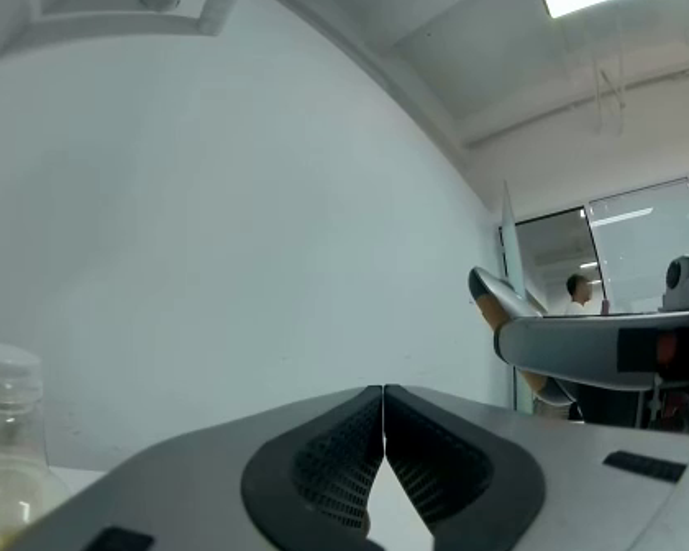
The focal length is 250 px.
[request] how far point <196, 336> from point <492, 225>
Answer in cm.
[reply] Approximately 268 cm
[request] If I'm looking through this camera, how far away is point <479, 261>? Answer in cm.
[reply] Approximately 178 cm
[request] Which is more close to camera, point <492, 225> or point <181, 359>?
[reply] Point <181, 359>
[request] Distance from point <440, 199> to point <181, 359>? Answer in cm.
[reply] Approximately 154 cm
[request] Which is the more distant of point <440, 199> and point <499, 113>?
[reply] Point <499, 113>
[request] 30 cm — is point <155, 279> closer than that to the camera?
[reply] No
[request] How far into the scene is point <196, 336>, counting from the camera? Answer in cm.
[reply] Approximately 50 cm
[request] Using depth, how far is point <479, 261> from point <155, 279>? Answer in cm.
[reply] Approximately 197 cm
